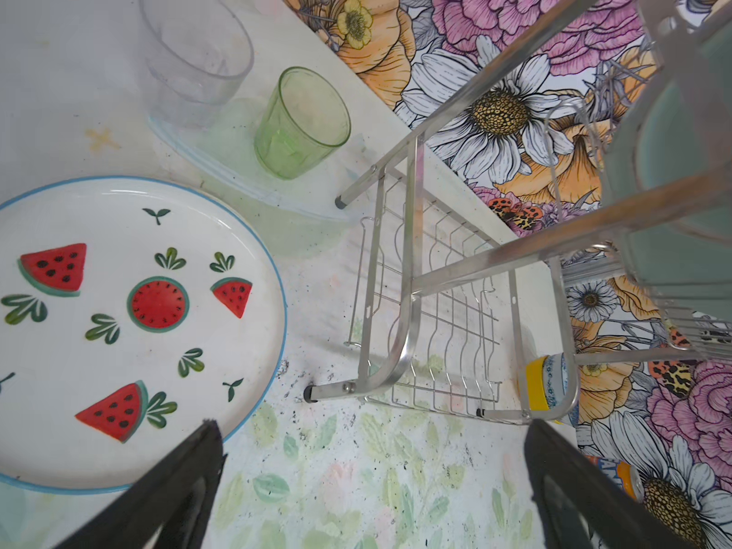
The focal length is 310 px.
The depth of the surface at (641, 76) is 46 cm.
In this image, the depth of the surface at (169, 126) is roughly 30 cm.
In camera coordinates, the surface at (529, 393) has a depth of 55 cm.
Between the surface at (327, 164) and the surface at (400, 516), the one that lies farther from the camera is the surface at (327, 164).
The image puts the surface at (95, 42) at a depth of 28 cm.
